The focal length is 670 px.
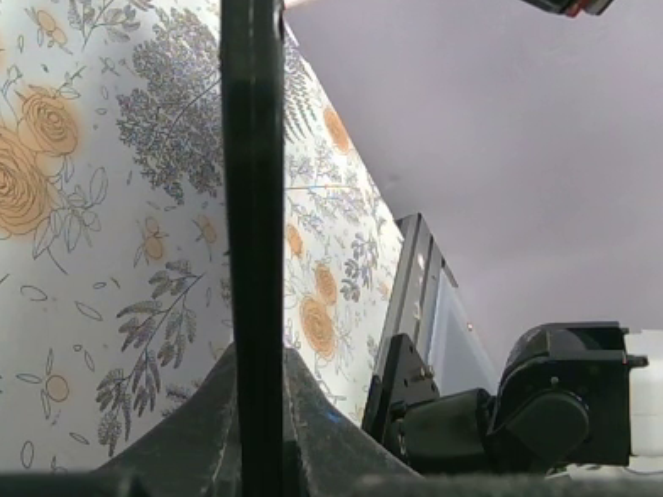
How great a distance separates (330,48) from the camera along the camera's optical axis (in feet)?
1.94

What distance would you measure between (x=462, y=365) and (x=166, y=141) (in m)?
0.41

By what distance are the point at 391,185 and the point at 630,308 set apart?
0.899 feet

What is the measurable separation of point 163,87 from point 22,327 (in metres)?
0.17

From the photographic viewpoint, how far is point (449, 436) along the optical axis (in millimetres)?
406

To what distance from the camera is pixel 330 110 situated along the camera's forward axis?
22.36 inches

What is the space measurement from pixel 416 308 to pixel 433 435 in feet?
0.60

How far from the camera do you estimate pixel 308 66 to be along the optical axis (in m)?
0.56

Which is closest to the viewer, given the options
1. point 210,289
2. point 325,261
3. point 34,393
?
point 34,393

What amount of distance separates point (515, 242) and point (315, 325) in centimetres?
34.0

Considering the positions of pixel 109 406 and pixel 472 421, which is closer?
pixel 109 406

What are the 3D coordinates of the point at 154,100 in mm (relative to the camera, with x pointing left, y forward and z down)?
(89, 332, -75)

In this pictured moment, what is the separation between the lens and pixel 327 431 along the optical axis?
0.309 ft

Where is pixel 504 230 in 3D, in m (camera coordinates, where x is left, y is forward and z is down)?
(-0.170, 0.674, -0.017)

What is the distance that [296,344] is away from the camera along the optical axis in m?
0.37

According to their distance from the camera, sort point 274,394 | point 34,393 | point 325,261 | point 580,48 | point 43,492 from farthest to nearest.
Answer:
point 580,48, point 325,261, point 34,393, point 274,394, point 43,492

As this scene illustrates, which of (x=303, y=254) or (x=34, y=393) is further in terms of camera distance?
(x=303, y=254)

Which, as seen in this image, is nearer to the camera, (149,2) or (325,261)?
(149,2)

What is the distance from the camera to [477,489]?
1.33 inches

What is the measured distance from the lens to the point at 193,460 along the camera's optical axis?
0.08m

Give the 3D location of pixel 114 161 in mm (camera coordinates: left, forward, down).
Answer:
(95, 284, -38)

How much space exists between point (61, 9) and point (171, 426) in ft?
0.84

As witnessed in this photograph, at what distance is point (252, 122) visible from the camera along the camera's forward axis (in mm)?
61
